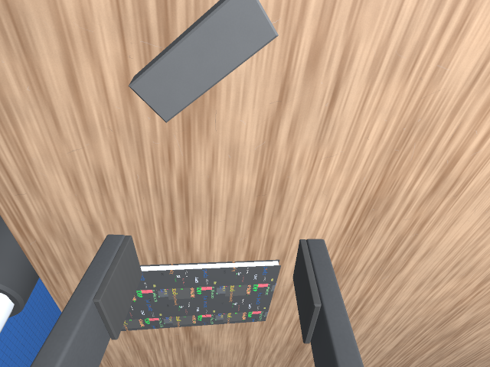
the book L-R distance from jaws ... left 44 millimetres
the block horizontal side vs hand ... left
lateral correction for the surface at 357,191 ... right 123 millimetres
axial distance tip to the block ... 104 millimetres
fingertips to the book along approach axis ... 140 millimetres
